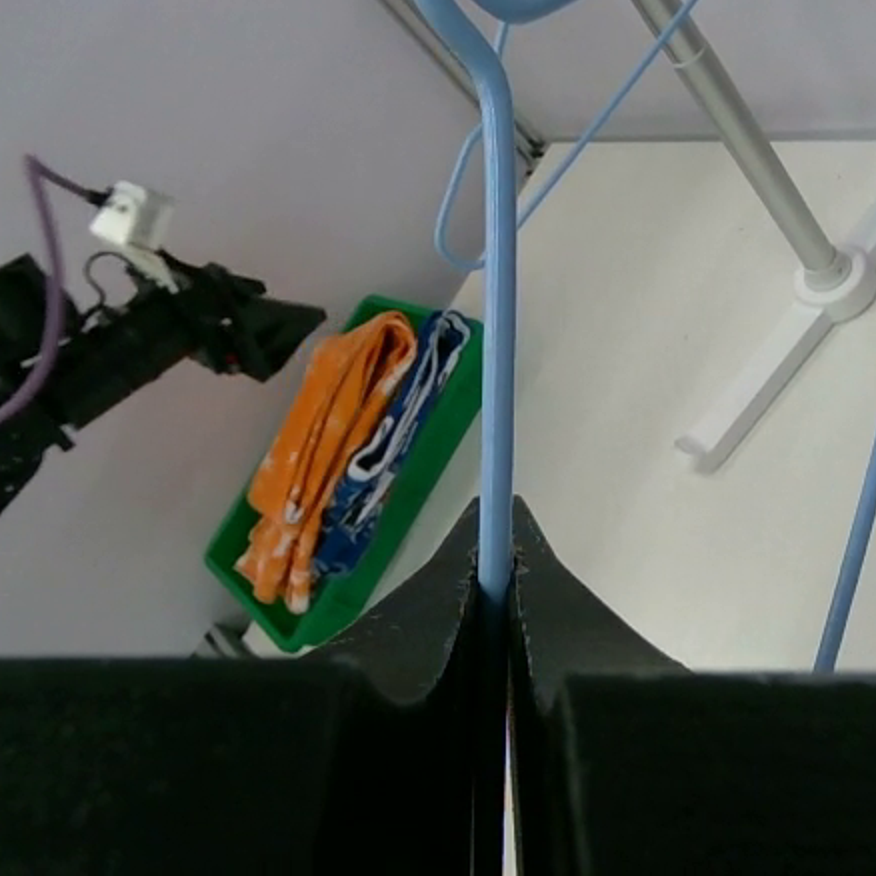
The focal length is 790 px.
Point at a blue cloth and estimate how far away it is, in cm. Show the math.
Pixel: (361, 495)
Opposite edges: (324, 574), (450, 313)
Size in pixels = sqrt((450 - 324)^2 + (574 - 313)^2) = 290 px
Real size ≈ 27.5 cm
Depth = focal length * real size / size in pixels = 790 * 27.5 / 290 = 74.9 cm
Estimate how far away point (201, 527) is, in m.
0.903
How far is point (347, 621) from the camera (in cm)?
76.5
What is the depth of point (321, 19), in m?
0.847
